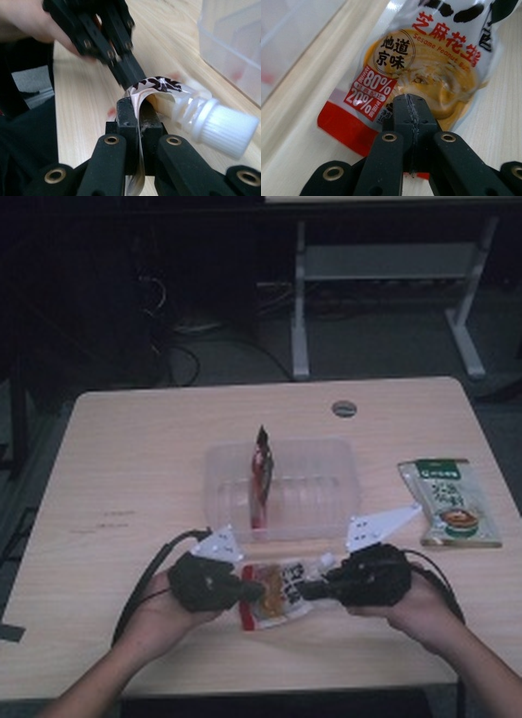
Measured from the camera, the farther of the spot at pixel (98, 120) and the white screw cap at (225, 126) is the spot at pixel (98, 120).
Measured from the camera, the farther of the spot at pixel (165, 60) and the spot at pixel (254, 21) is the spot at pixel (165, 60).
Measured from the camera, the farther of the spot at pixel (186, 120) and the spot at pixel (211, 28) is the spot at pixel (211, 28).
